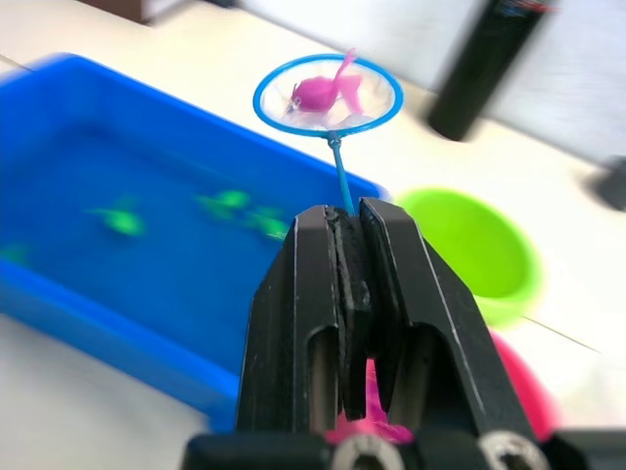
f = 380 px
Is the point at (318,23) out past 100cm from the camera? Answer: no
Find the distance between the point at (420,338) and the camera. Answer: 6.0cm
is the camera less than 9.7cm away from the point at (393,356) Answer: yes
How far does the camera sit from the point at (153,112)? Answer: 30.9cm
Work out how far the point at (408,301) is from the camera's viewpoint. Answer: 6.1cm
